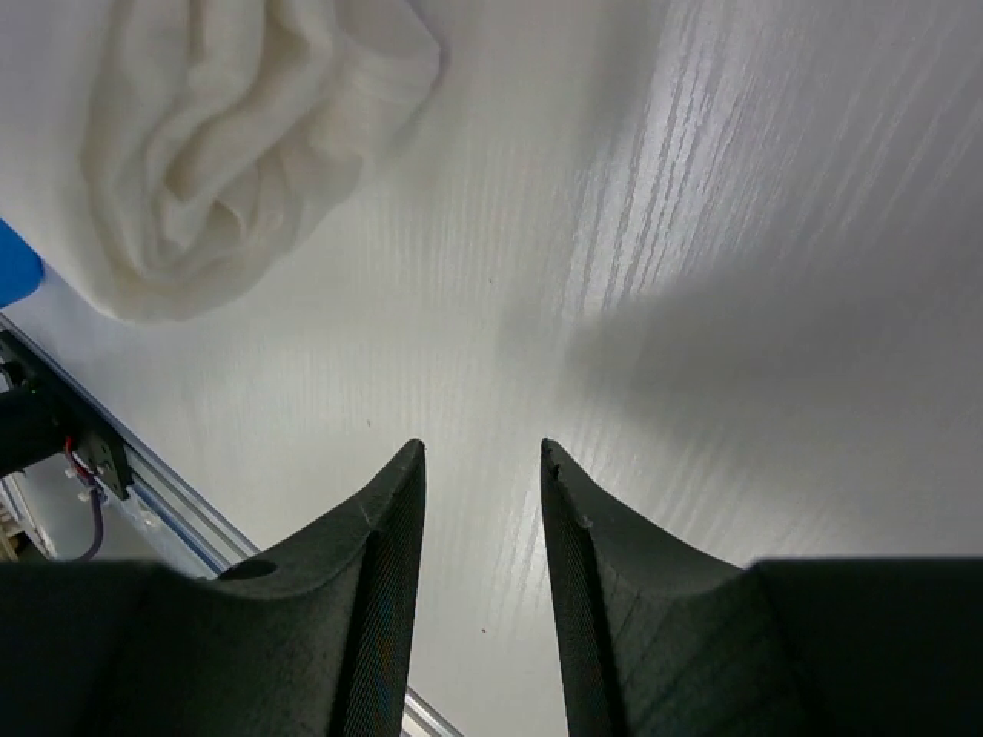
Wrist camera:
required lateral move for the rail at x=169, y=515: Left.
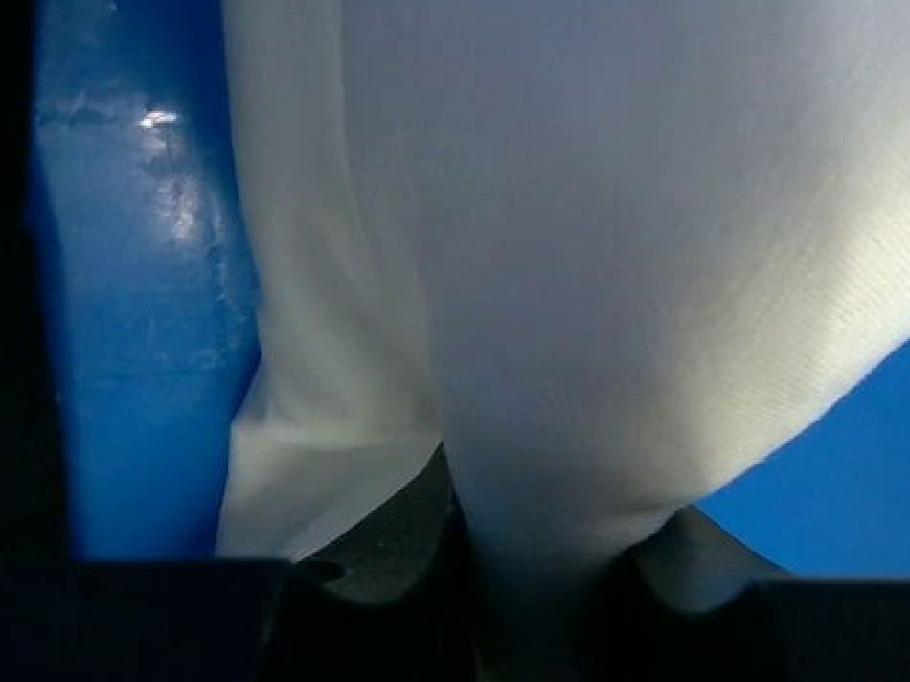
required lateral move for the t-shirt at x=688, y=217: Right.
